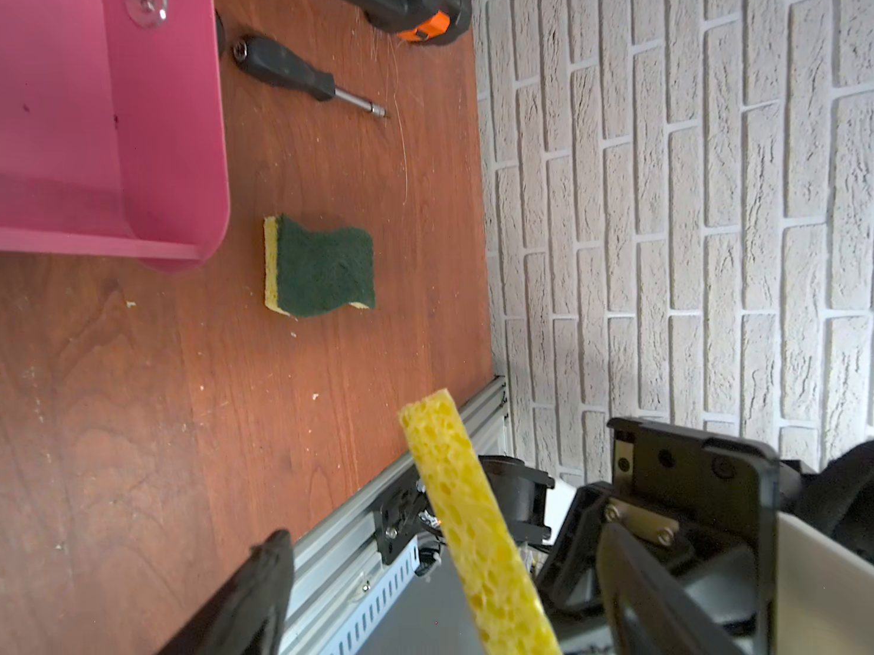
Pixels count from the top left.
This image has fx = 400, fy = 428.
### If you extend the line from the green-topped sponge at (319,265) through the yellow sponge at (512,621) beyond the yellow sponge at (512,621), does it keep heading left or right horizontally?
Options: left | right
right

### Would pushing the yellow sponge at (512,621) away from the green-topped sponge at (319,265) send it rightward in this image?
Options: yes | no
yes

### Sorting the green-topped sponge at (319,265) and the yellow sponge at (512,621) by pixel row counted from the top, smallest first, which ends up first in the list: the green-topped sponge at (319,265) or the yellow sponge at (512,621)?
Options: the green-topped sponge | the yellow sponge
the green-topped sponge

